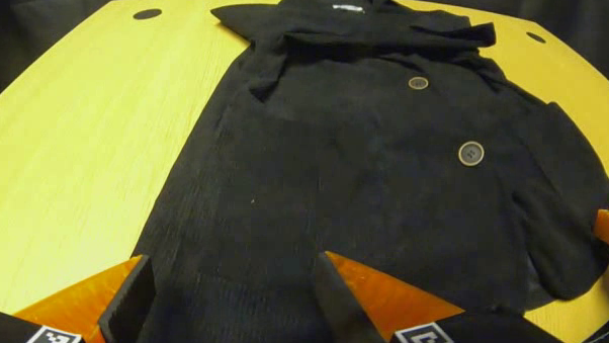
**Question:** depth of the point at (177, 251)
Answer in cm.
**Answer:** 17.5 centimetres

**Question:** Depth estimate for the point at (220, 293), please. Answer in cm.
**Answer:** 16.1 centimetres

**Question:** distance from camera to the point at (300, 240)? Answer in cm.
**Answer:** 19.0 centimetres

